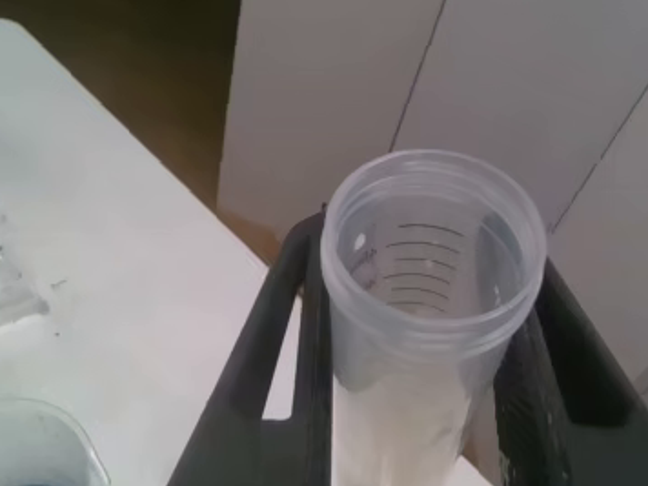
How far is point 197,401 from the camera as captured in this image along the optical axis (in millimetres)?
413

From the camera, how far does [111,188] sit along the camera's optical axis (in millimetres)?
548

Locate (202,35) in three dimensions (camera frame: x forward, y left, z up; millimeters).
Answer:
(2434, 482, 834)

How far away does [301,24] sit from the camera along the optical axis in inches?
48.36

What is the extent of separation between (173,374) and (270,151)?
107.5 centimetres

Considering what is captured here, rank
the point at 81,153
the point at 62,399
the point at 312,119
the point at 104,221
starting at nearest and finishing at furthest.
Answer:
the point at 62,399
the point at 104,221
the point at 81,153
the point at 312,119

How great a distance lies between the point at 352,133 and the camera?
52.12 inches

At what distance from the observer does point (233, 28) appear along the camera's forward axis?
252.2cm

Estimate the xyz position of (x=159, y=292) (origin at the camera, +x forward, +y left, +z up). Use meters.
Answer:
(0.475, 0.130, -0.039)

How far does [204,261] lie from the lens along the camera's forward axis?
0.507 m

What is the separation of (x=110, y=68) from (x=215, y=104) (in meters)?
0.396

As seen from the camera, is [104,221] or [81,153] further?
[81,153]

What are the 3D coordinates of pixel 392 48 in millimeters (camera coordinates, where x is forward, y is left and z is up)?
(1170, -137, 383)

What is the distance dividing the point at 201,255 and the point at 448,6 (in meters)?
0.771

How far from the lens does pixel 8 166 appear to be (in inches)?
21.28

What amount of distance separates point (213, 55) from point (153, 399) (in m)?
2.120

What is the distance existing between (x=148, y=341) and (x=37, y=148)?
24.7 centimetres

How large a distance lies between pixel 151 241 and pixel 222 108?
1.667m

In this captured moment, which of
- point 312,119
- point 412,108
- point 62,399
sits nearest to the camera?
point 62,399

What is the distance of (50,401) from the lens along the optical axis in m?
0.392

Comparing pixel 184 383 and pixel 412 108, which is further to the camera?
pixel 412 108

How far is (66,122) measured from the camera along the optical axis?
1.977 ft

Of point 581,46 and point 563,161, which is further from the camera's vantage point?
point 563,161
